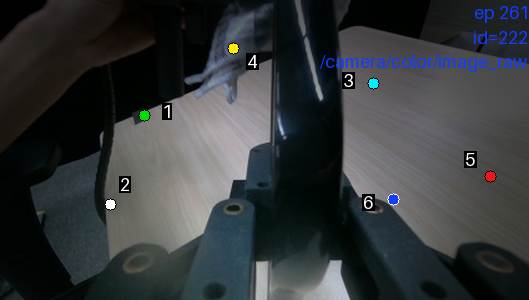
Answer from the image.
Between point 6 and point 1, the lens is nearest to point 6.
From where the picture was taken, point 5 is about 263 millimetres away.
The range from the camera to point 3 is 433 millimetres.
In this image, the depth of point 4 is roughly 180 millimetres.
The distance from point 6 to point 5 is 98 millimetres.
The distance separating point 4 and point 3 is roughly 322 millimetres.
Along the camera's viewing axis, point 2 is 334 millimetres out.
